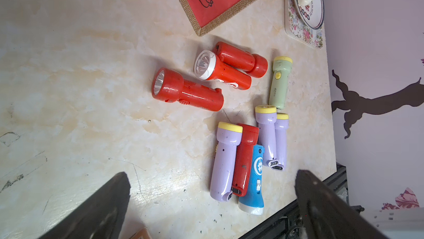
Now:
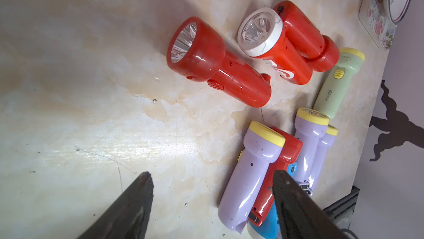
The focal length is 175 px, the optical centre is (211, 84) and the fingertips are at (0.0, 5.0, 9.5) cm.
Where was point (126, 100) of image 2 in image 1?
[132, 123]
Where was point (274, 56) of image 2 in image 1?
[218, 76]
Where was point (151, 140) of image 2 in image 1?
[152, 146]
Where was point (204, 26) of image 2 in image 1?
[168, 71]
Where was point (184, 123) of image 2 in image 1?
[171, 131]
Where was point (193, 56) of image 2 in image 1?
[164, 89]
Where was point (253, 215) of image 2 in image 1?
[236, 189]
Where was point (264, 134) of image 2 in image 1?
[226, 126]
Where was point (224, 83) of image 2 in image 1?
[188, 100]
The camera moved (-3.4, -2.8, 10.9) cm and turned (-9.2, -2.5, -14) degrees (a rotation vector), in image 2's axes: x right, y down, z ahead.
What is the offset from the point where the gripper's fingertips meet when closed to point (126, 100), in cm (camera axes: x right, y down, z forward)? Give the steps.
In image 1: (132, 123)
Lens distortion: small, but non-square pixels can throw off triangulation
Depth by eye ~ 14.7 cm
Right of the camera = (x - centre x) * depth / focal length = (126 - 211) * 14.7 / 175 = -7.1 cm
Down from the camera = (y - centre y) * depth / focal length = (100 - 84) * 14.7 / 175 = 1.3 cm
Offset = (right, down, depth) - fingertips = (-7.1, 1.3, 14.7) - (0.0, 5.0, 9.5) = (-7.1, -3.7, 5.2) cm
Between the fingers? no
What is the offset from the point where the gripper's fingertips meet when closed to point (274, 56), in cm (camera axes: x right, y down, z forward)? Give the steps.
In image 1: (218, 76)
Lens distortion: small
Without the rotation = (218, 76) rotated by (9.2, 2.5, 14) degrees = (231, 51)
Disparity in x = 231 - 274 = -43 px
Pixels from centre = 231 - 211 = 20 px
Depth = (focal length * move right - pixels from centre * move ahead) / disparity = (175 * (-3.4) - 20 * 10.9) / (-43) = (-595 - 218) / (-43) = -813 / (-43) = 18.9 cm
Right of the camera ~ 6.8 cm
Down from the camera ~ -2.8 cm
Offset = (right, down, depth) - fingertips = (6.8, -2.8, 18.9) - (0.0, 5.0, 9.5) = (6.8, -7.8, 9.4) cm
Between the fingers? no
